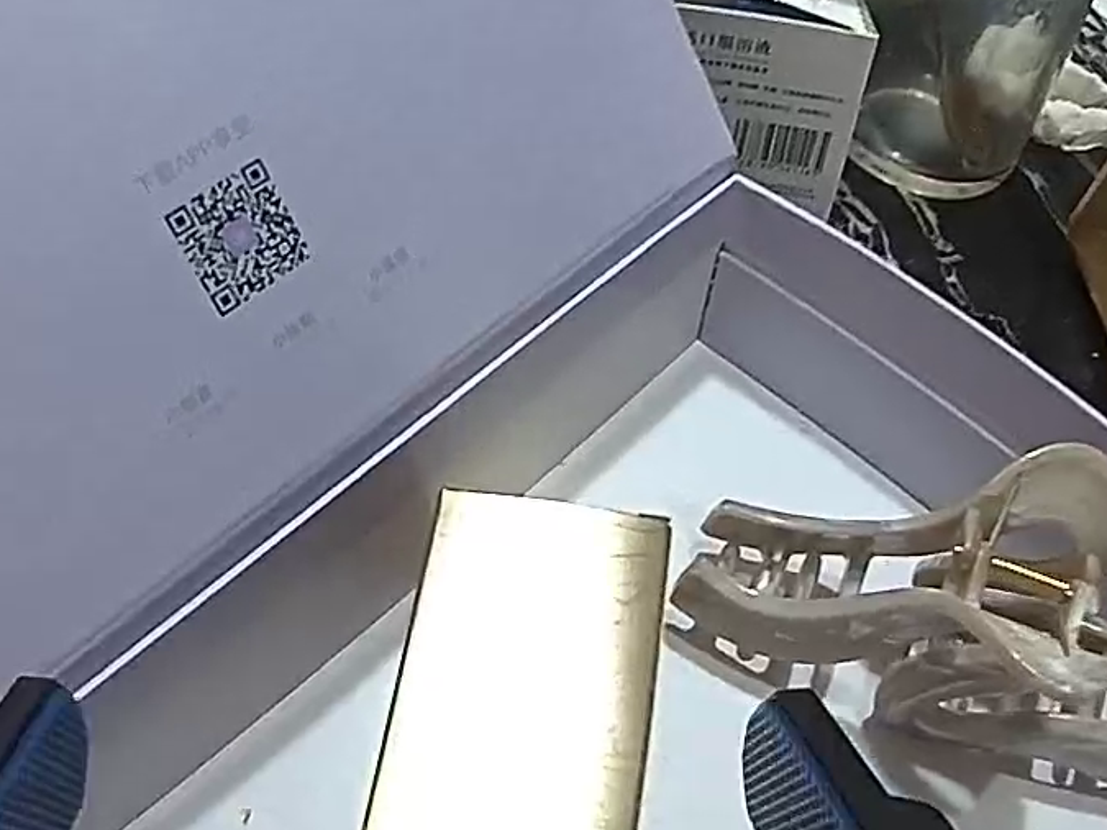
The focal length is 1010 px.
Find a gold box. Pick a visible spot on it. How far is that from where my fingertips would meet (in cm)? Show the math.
Where the fingertips would meet: at (403, 685), depth ≈ 13.1 cm
Gold box: at (502, 775), depth ≈ 15.7 cm
Forward = object depth - fingertip depth = 15.7 - 13.1 = 2.6 cm
Right of the fingertips ≈ 1.6 cm
Down from the fingertips ≈ 2.3 cm
Total distance = sqrt(forward^2 + right^2 + down^2) = sqrt(2.6^2 + 1.6^2 + 2.3^2) = 3.8 cm
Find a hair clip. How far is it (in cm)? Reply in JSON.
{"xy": [953, 627], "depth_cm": 15.6}
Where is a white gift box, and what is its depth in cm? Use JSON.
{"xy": [935, 371], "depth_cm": 19.6}
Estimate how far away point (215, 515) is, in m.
0.16
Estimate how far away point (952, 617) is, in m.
0.16
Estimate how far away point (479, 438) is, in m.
0.20
